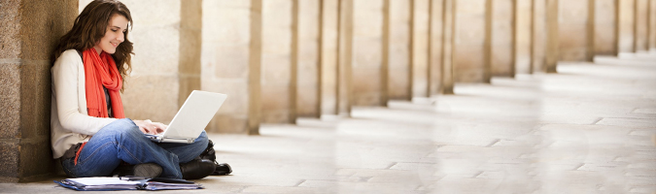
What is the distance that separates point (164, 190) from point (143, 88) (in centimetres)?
446

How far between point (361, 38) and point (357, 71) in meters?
0.80

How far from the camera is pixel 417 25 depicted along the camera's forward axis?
20.2 m

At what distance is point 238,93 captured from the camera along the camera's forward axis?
442 inches

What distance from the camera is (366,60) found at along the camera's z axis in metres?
18.4

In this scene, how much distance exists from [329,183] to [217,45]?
637 centimetres

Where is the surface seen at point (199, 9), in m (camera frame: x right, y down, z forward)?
(-1.62, -1.11, 9.58)

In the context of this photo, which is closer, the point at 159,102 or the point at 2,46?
the point at 2,46

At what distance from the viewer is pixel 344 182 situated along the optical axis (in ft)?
18.0

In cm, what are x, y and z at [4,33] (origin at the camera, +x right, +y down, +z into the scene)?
(-220, -43, 517)

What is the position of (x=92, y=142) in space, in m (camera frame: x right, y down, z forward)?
(-1.56, 0.30, 5.05)

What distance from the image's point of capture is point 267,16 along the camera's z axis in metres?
13.1

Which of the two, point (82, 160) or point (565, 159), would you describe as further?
point (565, 159)

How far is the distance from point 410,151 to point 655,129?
10.9ft

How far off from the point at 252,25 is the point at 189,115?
6.23m

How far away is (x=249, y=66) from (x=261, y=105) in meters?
2.35

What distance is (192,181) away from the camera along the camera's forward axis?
5266 mm

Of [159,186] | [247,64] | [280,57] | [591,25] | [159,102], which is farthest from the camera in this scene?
[591,25]

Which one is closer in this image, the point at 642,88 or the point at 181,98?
the point at 181,98

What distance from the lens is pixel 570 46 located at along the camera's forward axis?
23594mm

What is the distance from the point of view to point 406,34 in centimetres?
1930

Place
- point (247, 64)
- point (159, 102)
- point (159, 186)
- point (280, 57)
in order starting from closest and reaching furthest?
point (159, 186) < point (159, 102) < point (247, 64) < point (280, 57)

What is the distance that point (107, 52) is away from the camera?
18.1 ft
